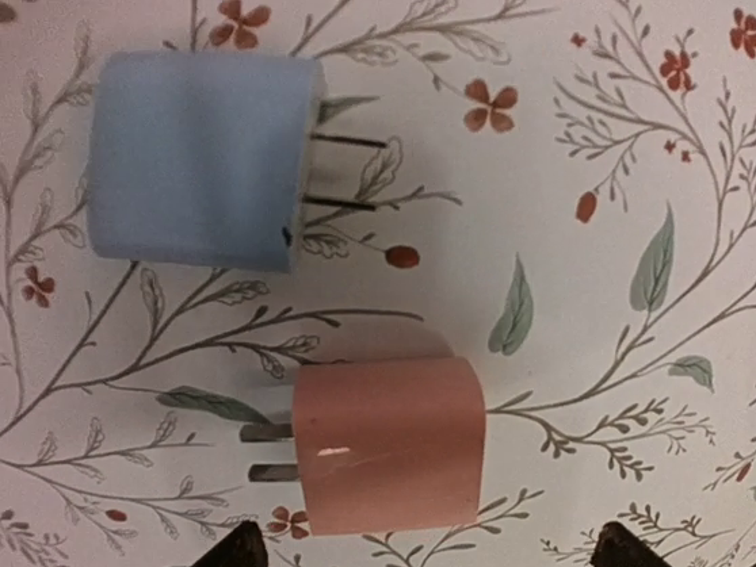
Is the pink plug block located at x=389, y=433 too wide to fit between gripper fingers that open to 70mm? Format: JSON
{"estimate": false}

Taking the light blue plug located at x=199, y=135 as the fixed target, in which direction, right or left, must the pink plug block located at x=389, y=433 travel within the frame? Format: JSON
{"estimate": "left"}

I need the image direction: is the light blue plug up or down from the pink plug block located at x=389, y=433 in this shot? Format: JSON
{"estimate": "up"}

